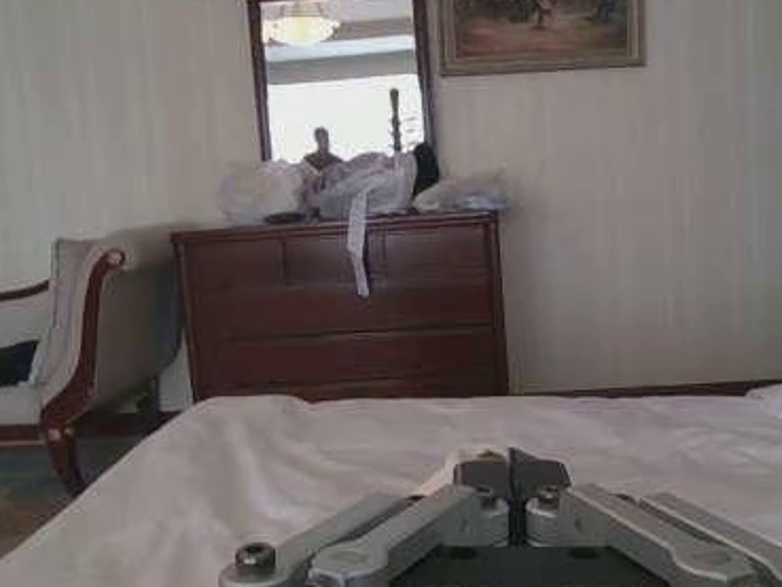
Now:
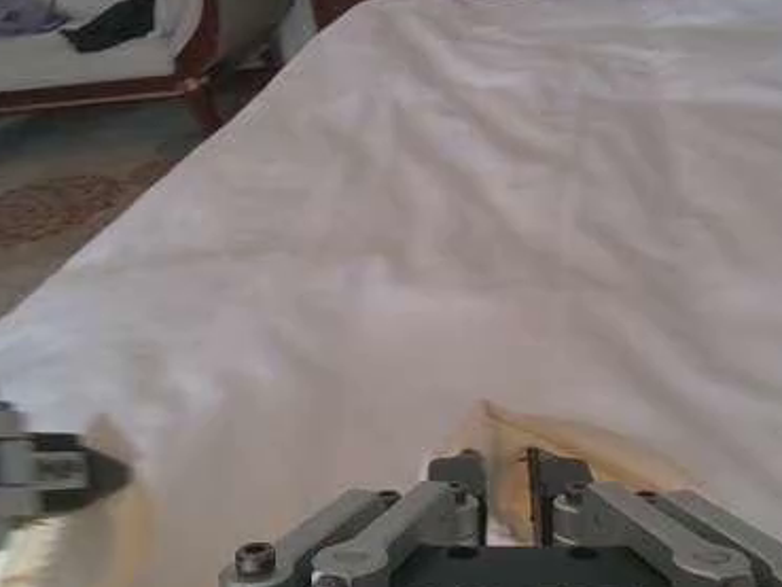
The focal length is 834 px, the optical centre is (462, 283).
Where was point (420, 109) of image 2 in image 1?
[205, 545]
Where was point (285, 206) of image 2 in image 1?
out of view
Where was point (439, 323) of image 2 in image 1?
out of view
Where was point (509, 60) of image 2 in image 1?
[305, 490]
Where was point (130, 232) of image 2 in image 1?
out of view
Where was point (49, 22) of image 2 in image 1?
out of view
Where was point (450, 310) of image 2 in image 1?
out of view
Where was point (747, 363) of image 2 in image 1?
out of view
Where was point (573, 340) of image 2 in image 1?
out of view
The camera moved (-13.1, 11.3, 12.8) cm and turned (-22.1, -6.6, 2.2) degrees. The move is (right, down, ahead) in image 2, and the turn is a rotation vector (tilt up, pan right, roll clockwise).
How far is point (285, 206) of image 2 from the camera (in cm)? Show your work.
In image 1: out of view, so can't triangulate
Depth by eye ≈ 68.6 cm
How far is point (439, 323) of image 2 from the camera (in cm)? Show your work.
In image 1: out of view, so can't triangulate
Depth by eye ≈ 49.2 cm
